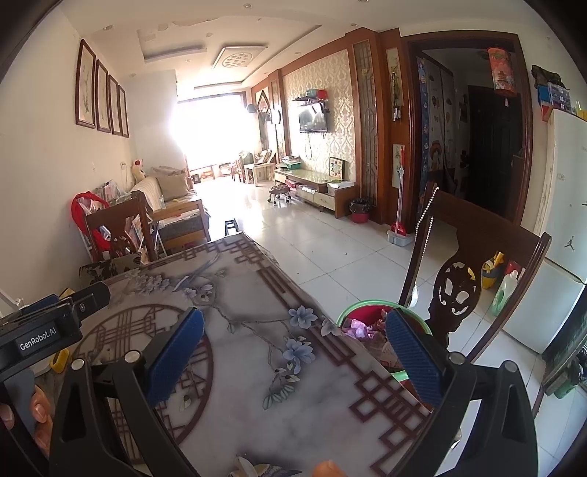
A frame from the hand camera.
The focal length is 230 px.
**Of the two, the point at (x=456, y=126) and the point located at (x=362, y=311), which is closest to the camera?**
the point located at (x=362, y=311)

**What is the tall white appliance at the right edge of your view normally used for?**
It is a refrigerator, normally used to keep food and drinks cold.

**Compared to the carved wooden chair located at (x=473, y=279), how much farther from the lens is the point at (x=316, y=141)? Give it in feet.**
approximately 9.2 feet

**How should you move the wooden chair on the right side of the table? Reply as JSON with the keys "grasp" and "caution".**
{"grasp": "Hold the solid top rail or a side post of the backrest firmly", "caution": "Avoid pulling on the carved cut-out panel, and keep the legs clear of the bin beside it"}

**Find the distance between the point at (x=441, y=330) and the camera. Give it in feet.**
approximately 1.9 feet

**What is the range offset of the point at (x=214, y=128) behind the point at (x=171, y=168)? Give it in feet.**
approximately 5.0 feet

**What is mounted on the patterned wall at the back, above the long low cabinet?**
A flat-screen television.

